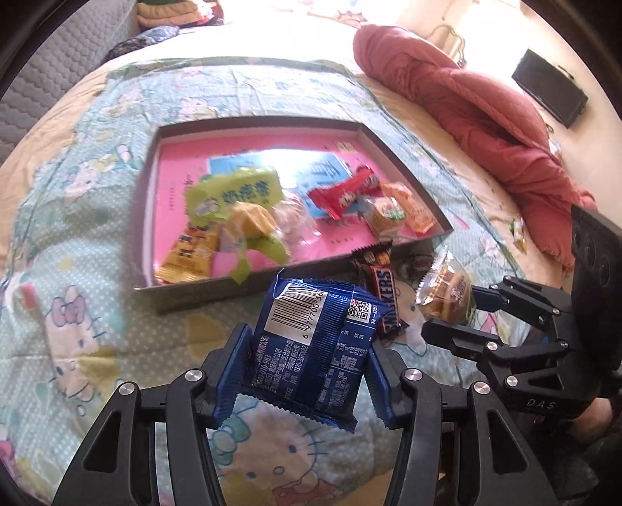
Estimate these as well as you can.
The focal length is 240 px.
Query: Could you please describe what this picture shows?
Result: A robotic gripper works above a bed with a patterned cover, where wrapped snacks and sweets lie in and around a shallow box with a pink interior.
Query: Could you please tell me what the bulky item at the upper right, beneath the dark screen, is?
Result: It is a bunched-up, reddish-pink quilt or blanket.
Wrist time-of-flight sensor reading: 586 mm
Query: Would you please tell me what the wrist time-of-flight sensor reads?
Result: 586 mm
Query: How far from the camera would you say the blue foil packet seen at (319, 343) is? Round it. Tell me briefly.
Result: About 0.10 metres.
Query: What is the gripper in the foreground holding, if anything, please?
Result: A blue snack packet
